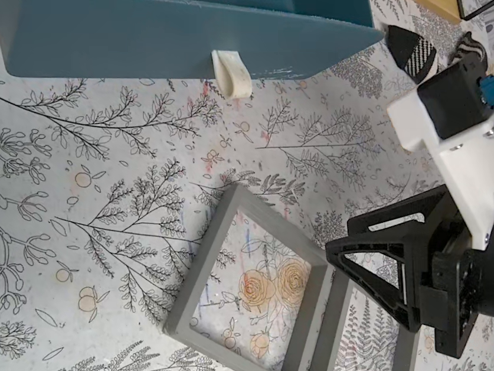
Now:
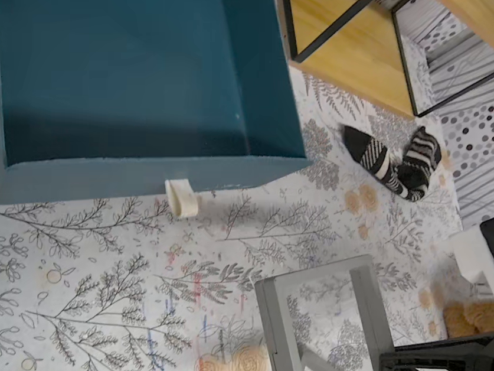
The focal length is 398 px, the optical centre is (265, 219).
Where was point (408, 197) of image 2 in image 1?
hidden
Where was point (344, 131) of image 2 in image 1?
[388, 31]
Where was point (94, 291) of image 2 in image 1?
[128, 198]
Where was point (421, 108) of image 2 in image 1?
[467, 10]
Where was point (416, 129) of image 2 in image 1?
[462, 35]
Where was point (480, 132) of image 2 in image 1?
out of view
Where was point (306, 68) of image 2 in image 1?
out of view
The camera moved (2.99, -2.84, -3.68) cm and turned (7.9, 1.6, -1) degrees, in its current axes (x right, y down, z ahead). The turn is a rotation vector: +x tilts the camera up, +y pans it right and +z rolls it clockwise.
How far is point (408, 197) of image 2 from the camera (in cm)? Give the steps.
Match in image 1: hidden, so can't triangulate
Depth by eye ≈ 59.8 cm
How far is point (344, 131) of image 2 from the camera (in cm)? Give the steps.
Match in image 1: (388, 31)
Lens distortion: small, but non-square pixels can throw off triangulation
Depth by eye ≈ 54.8 cm
